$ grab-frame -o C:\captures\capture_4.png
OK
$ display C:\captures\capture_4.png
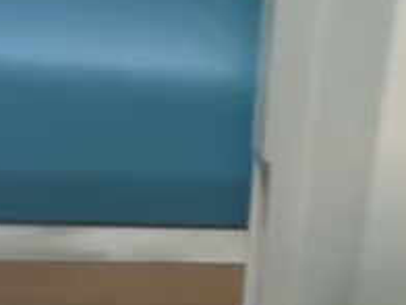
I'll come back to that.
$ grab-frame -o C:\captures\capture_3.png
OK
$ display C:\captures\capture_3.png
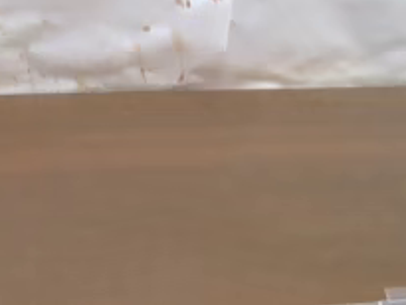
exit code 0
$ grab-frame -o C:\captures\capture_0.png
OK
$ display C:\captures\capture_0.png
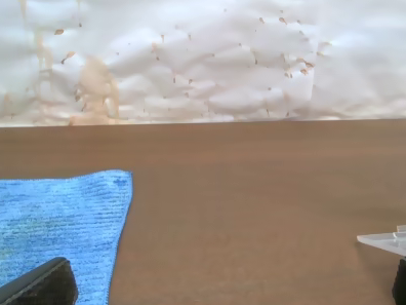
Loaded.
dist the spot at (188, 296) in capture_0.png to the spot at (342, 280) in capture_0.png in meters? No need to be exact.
0.14

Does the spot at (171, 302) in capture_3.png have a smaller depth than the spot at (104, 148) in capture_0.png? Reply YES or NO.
YES

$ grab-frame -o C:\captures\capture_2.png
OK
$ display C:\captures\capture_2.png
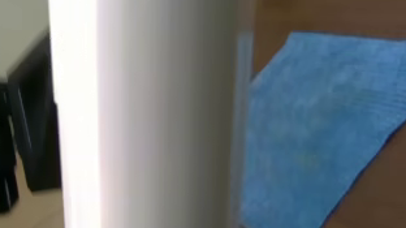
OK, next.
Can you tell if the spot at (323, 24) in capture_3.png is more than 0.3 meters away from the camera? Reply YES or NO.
YES

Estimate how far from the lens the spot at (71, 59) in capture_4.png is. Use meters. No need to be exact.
0.09

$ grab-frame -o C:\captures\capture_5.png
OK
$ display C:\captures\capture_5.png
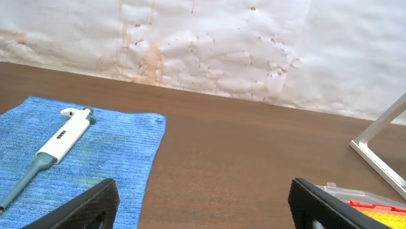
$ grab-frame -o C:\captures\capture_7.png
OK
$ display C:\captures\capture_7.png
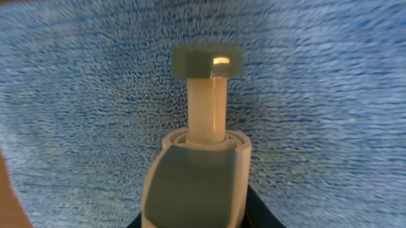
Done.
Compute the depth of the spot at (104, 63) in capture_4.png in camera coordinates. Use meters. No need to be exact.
0.09

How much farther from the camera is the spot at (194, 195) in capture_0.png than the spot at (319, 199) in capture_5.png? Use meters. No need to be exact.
0.35

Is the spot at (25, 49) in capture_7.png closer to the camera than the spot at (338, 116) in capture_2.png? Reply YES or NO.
YES

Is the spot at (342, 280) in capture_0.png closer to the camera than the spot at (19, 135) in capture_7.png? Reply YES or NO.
NO

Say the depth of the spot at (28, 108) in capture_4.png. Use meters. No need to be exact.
0.09

